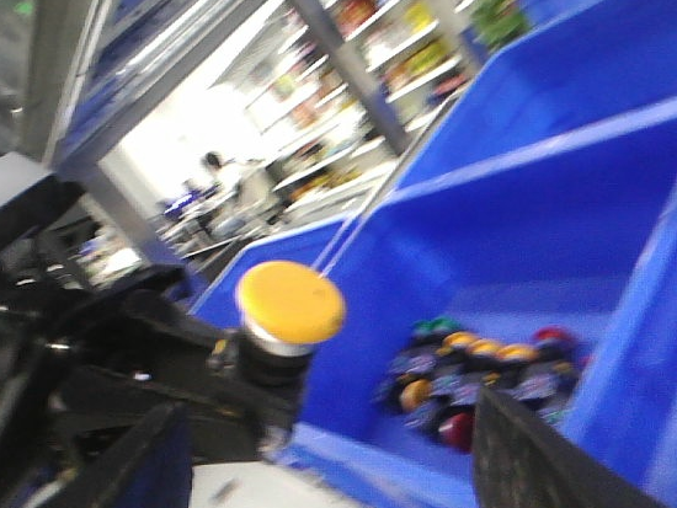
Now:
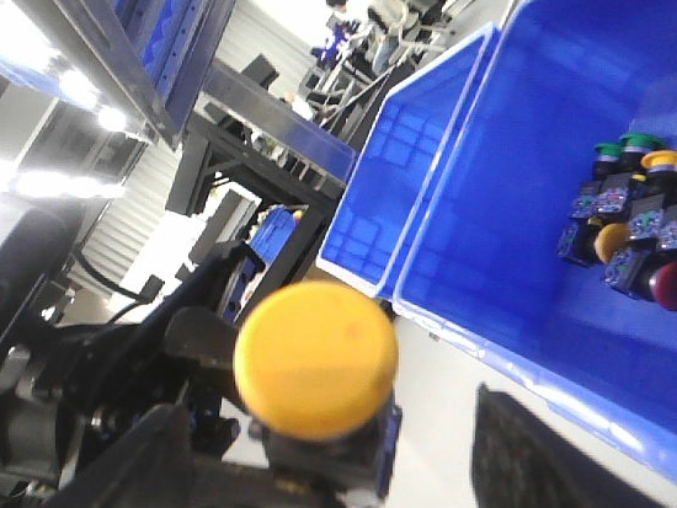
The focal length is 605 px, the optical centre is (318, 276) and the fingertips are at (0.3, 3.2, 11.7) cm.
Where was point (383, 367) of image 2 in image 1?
[336, 315]
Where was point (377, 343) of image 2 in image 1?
[335, 303]
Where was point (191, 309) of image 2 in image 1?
[149, 291]
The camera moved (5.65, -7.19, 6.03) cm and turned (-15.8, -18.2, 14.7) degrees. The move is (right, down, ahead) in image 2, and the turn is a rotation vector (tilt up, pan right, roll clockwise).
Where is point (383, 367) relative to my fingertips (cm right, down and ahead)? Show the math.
In image 1: (336, 315)
Lens distortion: small
Corrected for the turn = (336, 315) rotated by (15.8, 18.2, -14.7) degrees = (526, 111)
Disparity in y = 111 - 367 = -256 px
Pixels from centre = 111 - 276 = -165 px
Depth = (focal length · move down - pixels from centre · move ahead) / disparity = (605 · (-7.19) - (-165) · 6.03) / (-256) = (-4349.95 - (-994.95)) / (-256) = -3355 / (-256) = 13.1 cm
Right of the camera = (x - centre x) · depth / focal length = (383 - 318) · 13.1 / 605 = 1.4 cm
Down from the camera = (y - centre y) · depth / focal length = (367 - 276) · 13.1 / 605 = 2.0 cm
From the fingertips = (right, down, depth) - fingertips = (1.4, 2.0, 13.1) - (0.3, 3.2, 11.7) = (1.1, -1.2, 1.4) cm
Between the fingers? no
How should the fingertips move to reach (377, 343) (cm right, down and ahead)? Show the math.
In image 1: (335, 303)
Lens distortion: small
Corrected for the turn = (335, 303) rotated by (15.8, 18.2, -14.7) degrees = (523, 98)
Disparity in y = 98 - 343 = -245 px
Pixels from centre = 98 - 276 = -178 px
Depth = (focal length · move down - pixels from centre · move ahead) / disparity = (605 · (-7.19) - (-178) · 6.03) / (-245) = (-4349.95 - (-1073.34)) / (-245) = -3276.61 / (-245) = 13.4 cm
Right of the camera = (x - centre x) · depth / focal length = (377 - 318) · 13.4 / 605 = 1.3 cm
Down from the camera = (y - centre y) · depth / focal length = (343 - 276) · 13.4 / 605 = 1.5 cm
From the fingertips = (right, down, depth) - fingertips = (1.3, 1.5, 13.4) - (0.3, 3.2, 11.7) = (1.0, -1.7, 1.7) cm
Between the fingers? no
